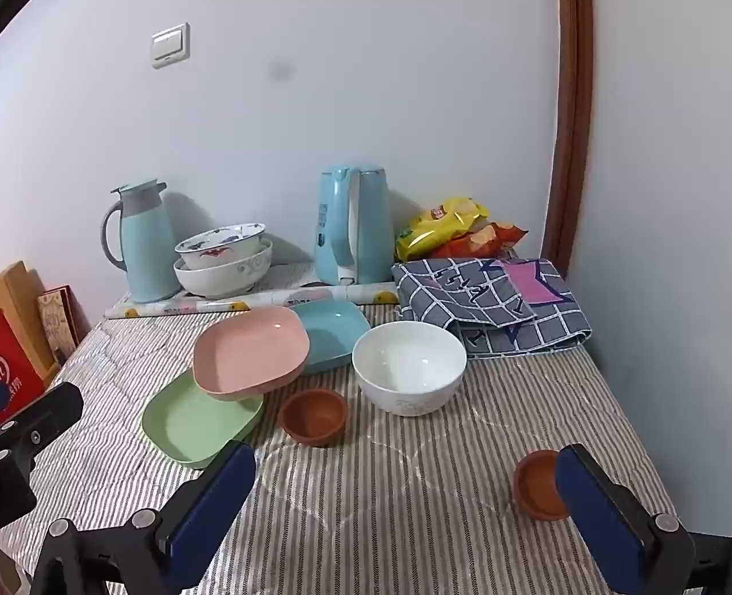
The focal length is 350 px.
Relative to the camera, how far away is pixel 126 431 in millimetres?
358

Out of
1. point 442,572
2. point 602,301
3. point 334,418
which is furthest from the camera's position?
point 602,301

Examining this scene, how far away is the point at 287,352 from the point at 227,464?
1.078 ft

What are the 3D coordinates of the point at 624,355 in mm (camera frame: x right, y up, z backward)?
(450, -90, -492)

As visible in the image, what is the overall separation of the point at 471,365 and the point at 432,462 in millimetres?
158

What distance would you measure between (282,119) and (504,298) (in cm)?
52.8

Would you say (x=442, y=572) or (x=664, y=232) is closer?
(x=442, y=572)

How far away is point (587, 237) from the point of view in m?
0.612

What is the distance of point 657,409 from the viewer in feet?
1.272

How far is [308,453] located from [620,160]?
661 millimetres

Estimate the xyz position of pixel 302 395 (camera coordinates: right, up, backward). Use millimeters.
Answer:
(-71, -105, -370)

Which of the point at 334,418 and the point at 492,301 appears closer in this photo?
the point at 334,418

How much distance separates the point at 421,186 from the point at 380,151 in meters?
0.111

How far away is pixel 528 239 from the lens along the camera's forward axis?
739mm

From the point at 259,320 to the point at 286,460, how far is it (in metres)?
0.193

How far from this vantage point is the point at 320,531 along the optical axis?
0.843ft

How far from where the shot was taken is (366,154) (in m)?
0.658

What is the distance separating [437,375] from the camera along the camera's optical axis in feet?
1.287

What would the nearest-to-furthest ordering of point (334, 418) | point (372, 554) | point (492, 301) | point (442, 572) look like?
point (442, 572) → point (372, 554) → point (334, 418) → point (492, 301)

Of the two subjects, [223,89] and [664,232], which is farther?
[223,89]

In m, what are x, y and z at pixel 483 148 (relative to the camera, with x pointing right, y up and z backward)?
(0.227, 0.310, -0.646)

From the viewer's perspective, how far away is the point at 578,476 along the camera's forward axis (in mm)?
76

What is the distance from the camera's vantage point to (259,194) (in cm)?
69.1
